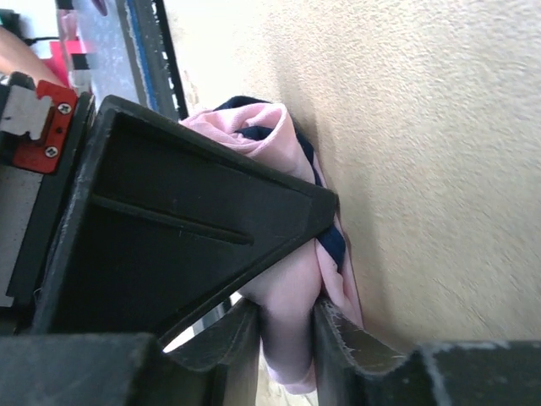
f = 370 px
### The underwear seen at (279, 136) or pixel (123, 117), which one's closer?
pixel (123, 117)

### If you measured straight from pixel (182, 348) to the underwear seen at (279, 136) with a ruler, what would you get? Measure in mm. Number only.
69

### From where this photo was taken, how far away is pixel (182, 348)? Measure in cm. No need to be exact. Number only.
8

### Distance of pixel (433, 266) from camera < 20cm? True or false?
True.

